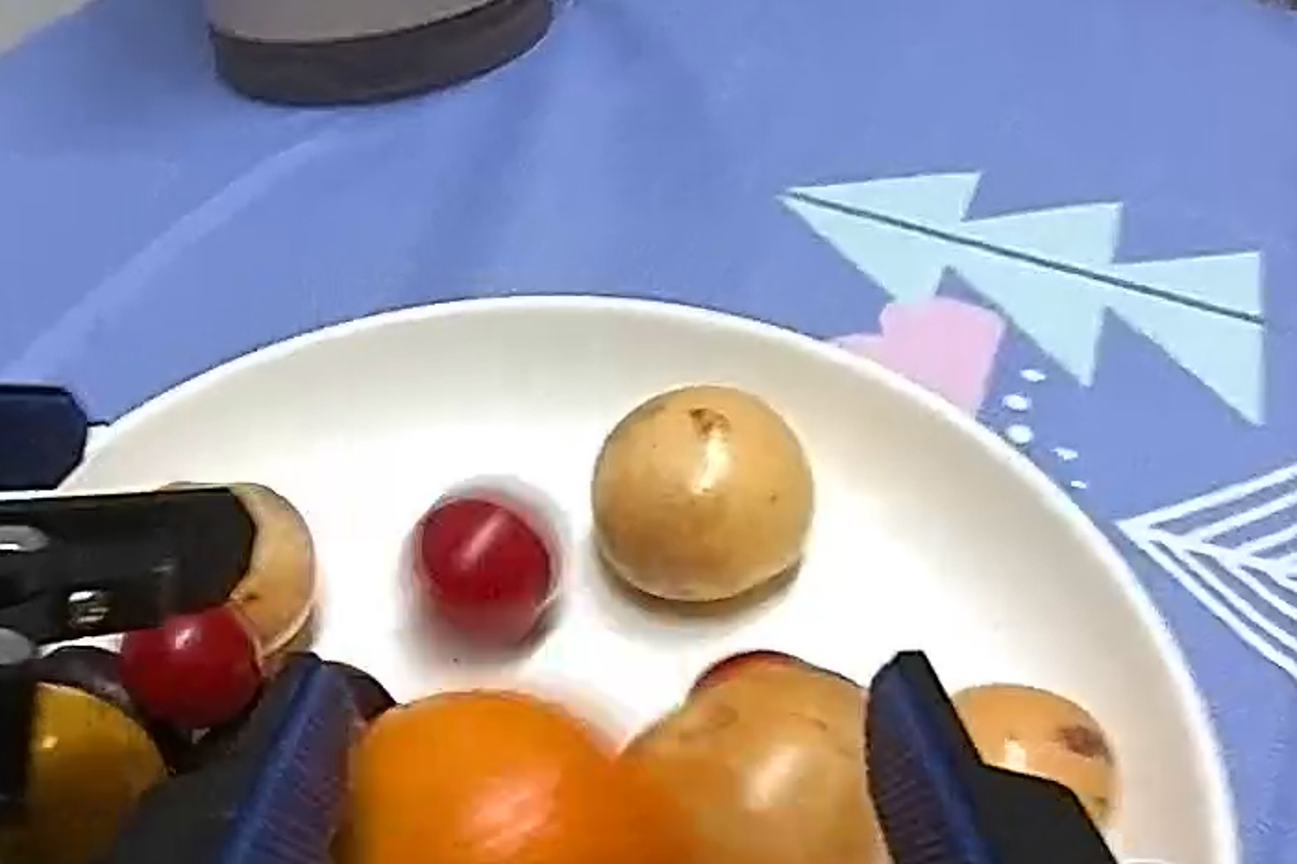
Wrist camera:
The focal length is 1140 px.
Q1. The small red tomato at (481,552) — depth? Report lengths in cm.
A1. 21.8cm.

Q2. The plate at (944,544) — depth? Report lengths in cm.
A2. 22.8cm.

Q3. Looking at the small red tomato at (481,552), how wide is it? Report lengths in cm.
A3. 2.8cm.

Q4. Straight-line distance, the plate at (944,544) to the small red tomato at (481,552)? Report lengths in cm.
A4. 9.5cm.

